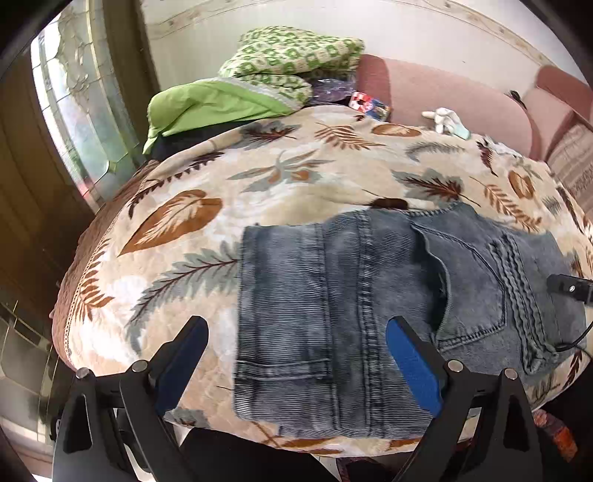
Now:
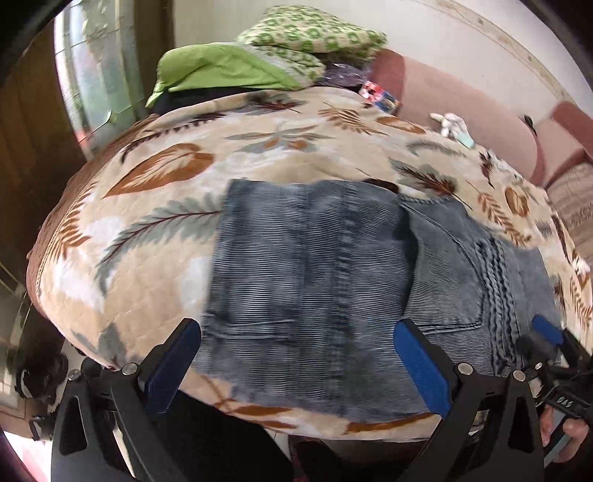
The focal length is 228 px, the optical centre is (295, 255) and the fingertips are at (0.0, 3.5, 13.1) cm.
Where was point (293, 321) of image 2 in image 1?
[327, 360]
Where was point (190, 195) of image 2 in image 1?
[205, 246]
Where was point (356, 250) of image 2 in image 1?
[377, 283]
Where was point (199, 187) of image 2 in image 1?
[212, 236]
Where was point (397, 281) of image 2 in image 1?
[420, 304]
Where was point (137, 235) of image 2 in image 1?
[161, 293]
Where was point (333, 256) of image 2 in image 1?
[356, 292]
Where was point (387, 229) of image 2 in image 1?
[403, 255]
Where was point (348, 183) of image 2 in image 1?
[359, 213]
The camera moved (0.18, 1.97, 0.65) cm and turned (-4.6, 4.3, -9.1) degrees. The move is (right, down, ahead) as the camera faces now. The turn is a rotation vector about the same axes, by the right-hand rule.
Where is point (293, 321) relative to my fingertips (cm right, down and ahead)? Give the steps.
In image 1: (327, 360)
Lens distortion: too large to triangulate
Estimated depth ≈ 14.3 cm
Right of the camera ≈ -0.1 cm
Down from the camera ≈ 4.3 cm
From the fingertips = (right, down, depth) − fingertips = (-0.1, 4.3, 14.3) − (0.0, 3.5, 13.1) = (-0.1, 0.8, 1.2) cm
Between the fingers? maybe
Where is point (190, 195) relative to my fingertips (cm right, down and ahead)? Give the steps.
In image 1: (205, 246)
Lens distortion: too large to triangulate
Estimated depth ≈ 23.4 cm
Right of the camera ≈ -12.0 cm
Down from the camera ≈ -6.8 cm
From the fingertips = (right, down, depth) − fingertips = (-12.0, -6.8, 23.4) − (0.0, 3.5, 13.1) = (-12.0, -10.3, 10.3) cm
Between the fingers? no
